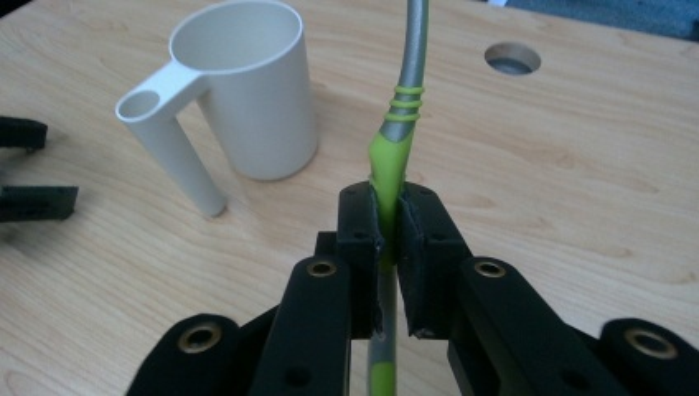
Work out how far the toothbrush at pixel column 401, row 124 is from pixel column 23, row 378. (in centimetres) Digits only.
24.9
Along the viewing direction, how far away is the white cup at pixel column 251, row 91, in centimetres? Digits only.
19.2
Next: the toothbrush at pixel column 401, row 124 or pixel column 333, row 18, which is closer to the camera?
toothbrush at pixel column 401, row 124
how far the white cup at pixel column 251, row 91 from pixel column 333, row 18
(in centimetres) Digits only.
23.4
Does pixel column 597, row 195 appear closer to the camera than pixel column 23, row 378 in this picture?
no
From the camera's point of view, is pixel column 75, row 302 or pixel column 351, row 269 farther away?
pixel column 75, row 302
